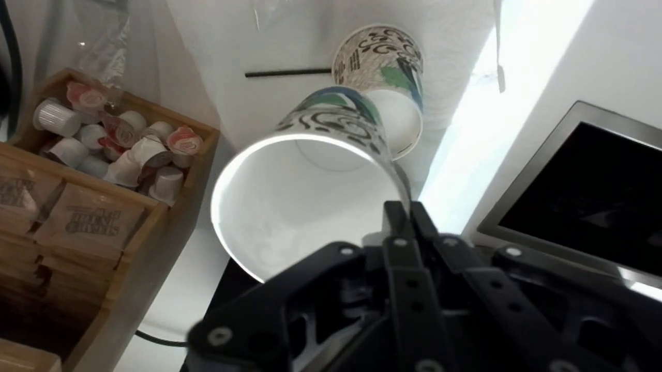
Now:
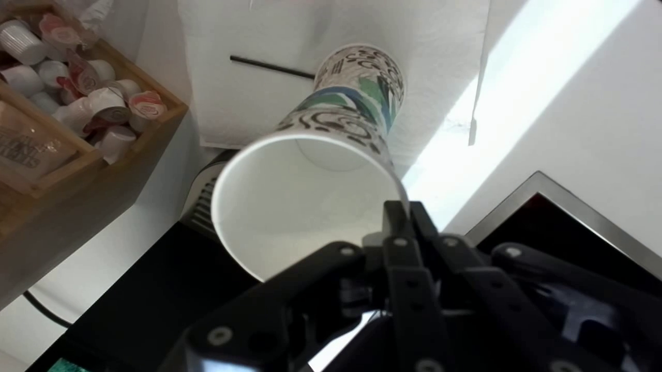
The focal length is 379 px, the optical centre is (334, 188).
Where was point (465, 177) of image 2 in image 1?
[504, 125]
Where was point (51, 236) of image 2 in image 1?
[144, 285]
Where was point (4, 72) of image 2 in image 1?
[53, 150]
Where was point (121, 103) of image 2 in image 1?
[162, 148]
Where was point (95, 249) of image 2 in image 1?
[172, 276]
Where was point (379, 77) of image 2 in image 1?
[399, 59]
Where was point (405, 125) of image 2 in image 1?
[432, 92]
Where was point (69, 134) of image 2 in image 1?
[132, 194]
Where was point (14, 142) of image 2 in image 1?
[92, 217]
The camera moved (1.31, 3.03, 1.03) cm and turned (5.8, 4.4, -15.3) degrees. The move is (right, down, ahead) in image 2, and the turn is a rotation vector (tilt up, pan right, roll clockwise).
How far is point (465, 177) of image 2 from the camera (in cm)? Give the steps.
Match in image 1: (504, 125)
Lens distortion: small
Corrected for the turn = (504, 125) rotated by (-5.8, -4.4, 15.3) degrees = (475, 206)
Parallax in y = 206 − 177 = 29 px
Pixels from centre = 206 − 188 = 18 px
Depth = (focal length × move down − pixels from centre × move ahead) ÷ parallax = (379 × 3.03 − 18 × 1.03) ÷ 29 = (1148.37 − 18.54) ÷ 29 = 1129.83 ÷ 29 = 39.0 cm
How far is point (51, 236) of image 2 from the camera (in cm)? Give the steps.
Match in image 1: (144, 285)
Lens distortion: small
Corrected for the turn = (144, 285) rotated by (-5.8, -4.4, 15.3) degrees = (75, 270)
Parallax in y = 270 − 236 = 34 px
Pixels from centre = 270 − 188 = 82 px
Depth = (focal length × move down − pixels from centre × move ahead) ÷ parallax = (379 × 3.03 − 82 × 1.03) ÷ 34 = (1148.37 − 84.46) ÷ 34 = 1063.91 ÷ 34 = 31.3 cm
